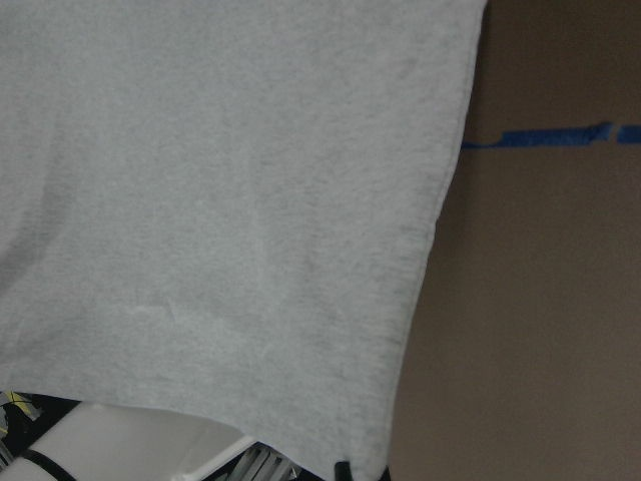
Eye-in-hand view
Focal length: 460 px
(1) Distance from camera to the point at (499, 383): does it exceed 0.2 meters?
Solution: yes
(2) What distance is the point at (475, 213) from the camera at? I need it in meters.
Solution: 0.314 meters
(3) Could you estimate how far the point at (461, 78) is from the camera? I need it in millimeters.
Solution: 265 millimeters
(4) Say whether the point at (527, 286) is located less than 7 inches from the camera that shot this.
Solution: no
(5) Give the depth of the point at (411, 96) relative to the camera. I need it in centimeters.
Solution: 28.4 centimeters
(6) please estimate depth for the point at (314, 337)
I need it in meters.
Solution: 0.256 meters
